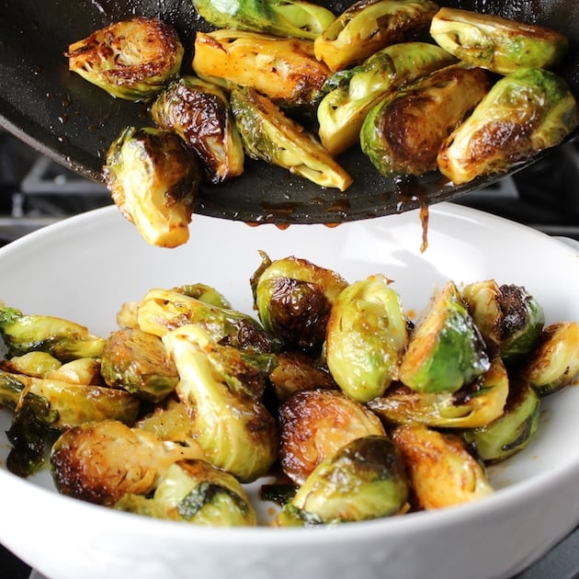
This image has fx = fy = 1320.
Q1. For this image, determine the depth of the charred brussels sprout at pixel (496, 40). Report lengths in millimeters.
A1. 376 mm

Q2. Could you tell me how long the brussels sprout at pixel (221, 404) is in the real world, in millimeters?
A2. 47 mm

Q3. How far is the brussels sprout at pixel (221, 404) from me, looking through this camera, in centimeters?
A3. 37.2 cm

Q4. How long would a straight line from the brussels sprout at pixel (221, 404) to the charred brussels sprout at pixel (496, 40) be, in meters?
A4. 0.129 m

